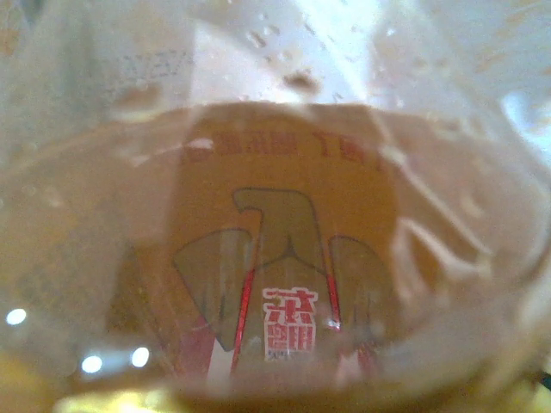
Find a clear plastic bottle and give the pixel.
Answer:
(284,285)

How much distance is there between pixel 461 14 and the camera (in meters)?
0.237

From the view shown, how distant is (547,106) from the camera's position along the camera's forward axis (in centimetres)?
26.4

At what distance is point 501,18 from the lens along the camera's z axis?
232 millimetres
